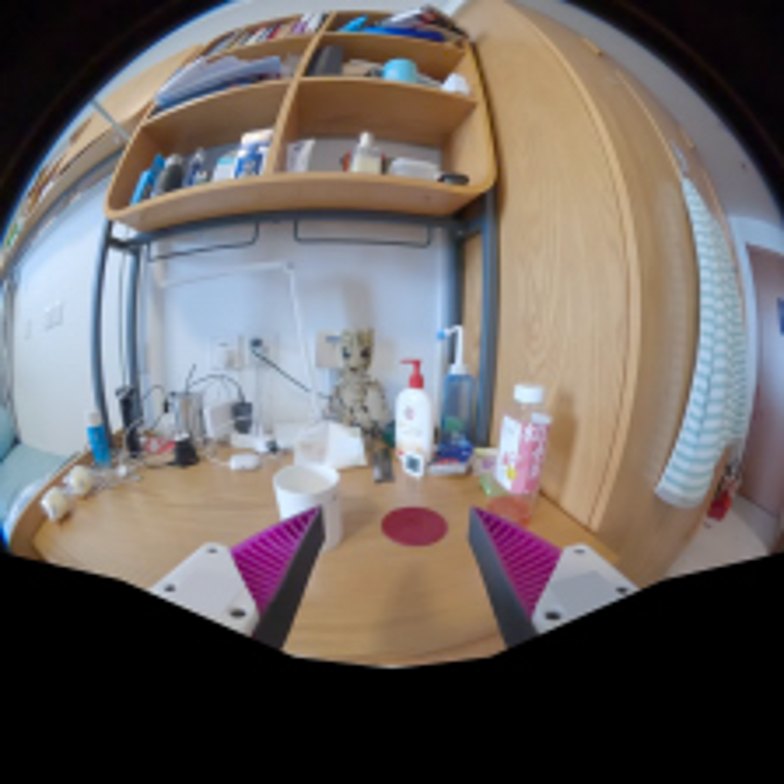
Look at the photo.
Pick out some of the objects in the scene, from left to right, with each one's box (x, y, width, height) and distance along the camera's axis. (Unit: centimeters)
1. white cup: [273, 466, 70, 84]; 35.7 cm
2. white tissue pack: [294, 420, 74, 49]; 53.7 cm
3. groot figurine: [326, 329, 66, 105]; 62.1 cm
4. dark red round coaster: [382, 508, 66, 38]; 38.1 cm
5. white pump bottle: [396, 360, 38, 102]; 53.8 cm
6. blue bottle: [438, 326, 38, 122]; 66.5 cm
7. pink plastic bottle: [494, 385, 59, 137]; 32.6 cm

